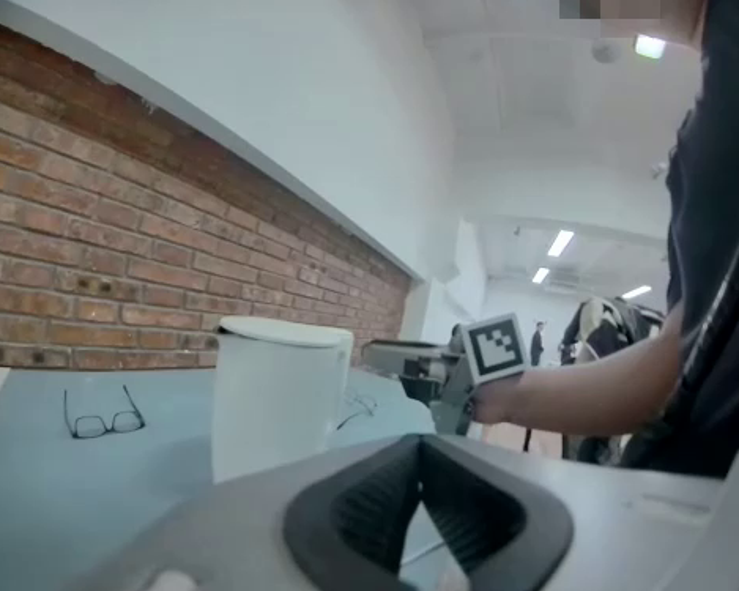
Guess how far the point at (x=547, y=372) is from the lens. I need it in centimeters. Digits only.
21
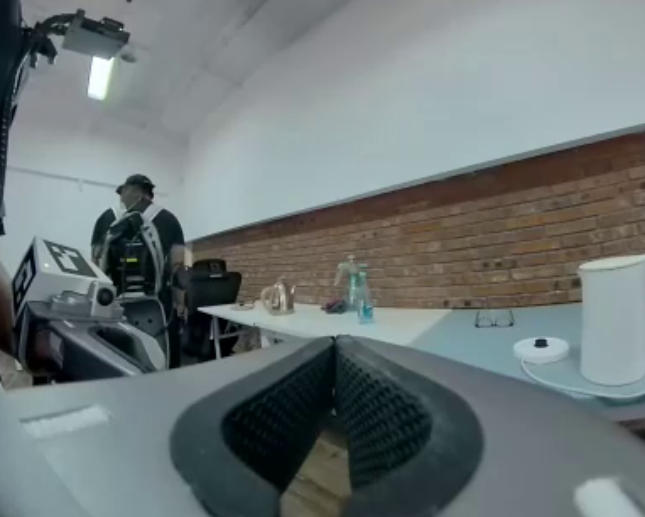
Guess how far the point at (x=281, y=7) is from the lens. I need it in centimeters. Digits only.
148
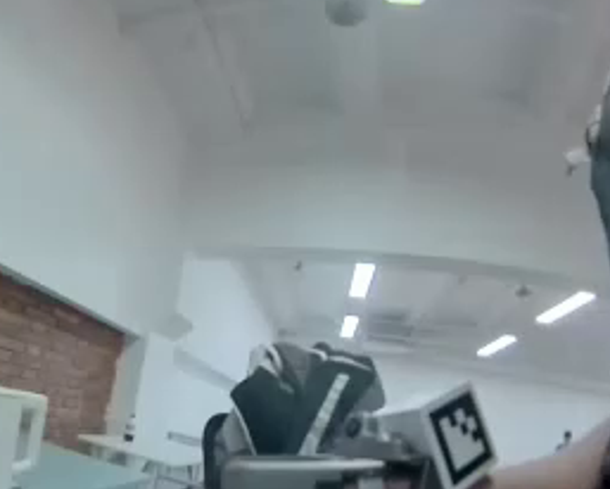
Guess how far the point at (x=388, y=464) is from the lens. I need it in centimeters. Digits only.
21
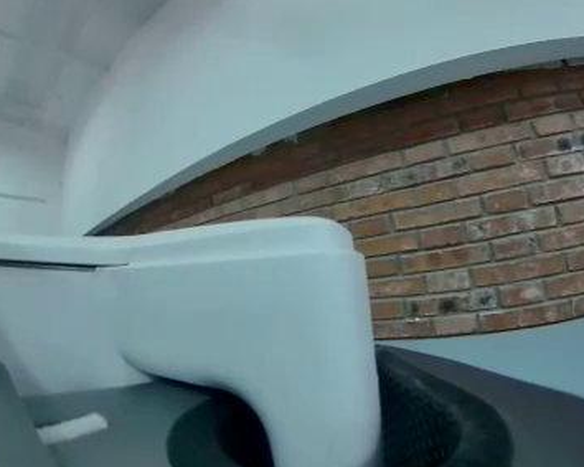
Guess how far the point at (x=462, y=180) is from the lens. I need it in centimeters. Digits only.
52
